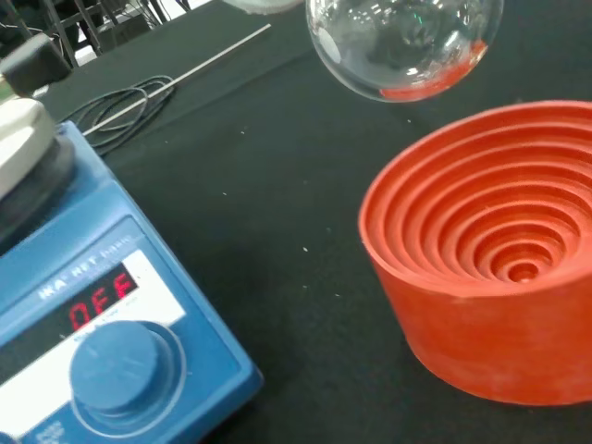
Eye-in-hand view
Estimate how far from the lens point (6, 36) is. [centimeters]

301.0 cm

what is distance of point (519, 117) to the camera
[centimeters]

21.0 cm

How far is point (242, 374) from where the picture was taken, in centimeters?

19.4 cm

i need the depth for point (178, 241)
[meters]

0.330 m

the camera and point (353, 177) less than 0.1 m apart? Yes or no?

No

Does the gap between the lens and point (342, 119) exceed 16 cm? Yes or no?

Yes

